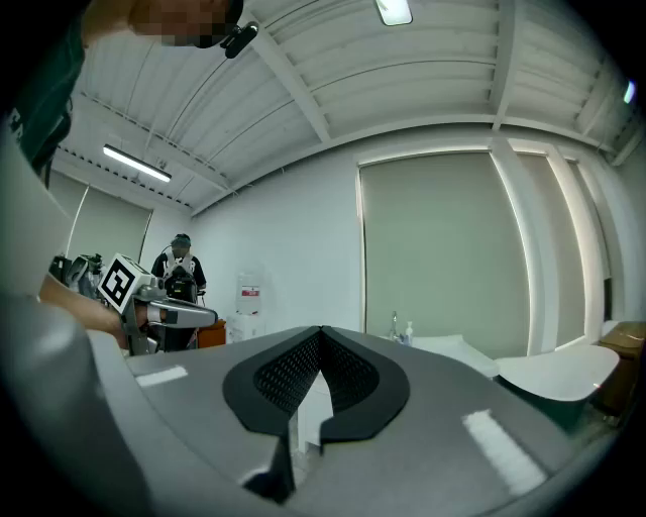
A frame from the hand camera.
Check whether the distance from the camera to the surface at x=361, y=301 exceeds 2.6 metres. (Y/N)
N
Could you figure out which of the surface at x=305, y=202 and the surface at x=455, y=212 is farther away?
the surface at x=305, y=202
nearer the camera? the surface at x=299, y=247 or the surface at x=421, y=309
the surface at x=421, y=309
So how far away from us is the surface at x=321, y=256 in this picture?
approximately 1.38 metres
distance from the surface at x=361, y=301 to the surface at x=455, y=212?
approximately 1.15 metres
What's the straight distance from the surface at x=420, y=208 over to the surface at x=299, y=247?
approximately 1.22 metres
